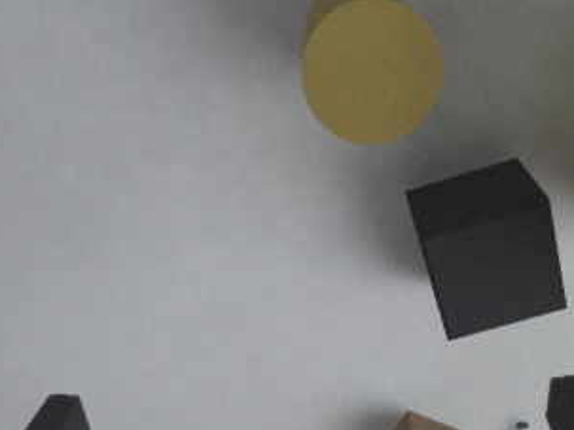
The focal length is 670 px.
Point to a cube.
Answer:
(487,249)

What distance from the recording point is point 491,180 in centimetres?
17.8

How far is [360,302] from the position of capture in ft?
0.683

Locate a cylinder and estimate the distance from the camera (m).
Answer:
(368, 61), 0.133 m

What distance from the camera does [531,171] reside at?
0.189m

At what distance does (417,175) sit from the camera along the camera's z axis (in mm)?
191

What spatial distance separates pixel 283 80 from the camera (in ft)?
0.599

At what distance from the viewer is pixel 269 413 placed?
0.746 ft

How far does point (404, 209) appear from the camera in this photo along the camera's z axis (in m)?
0.195
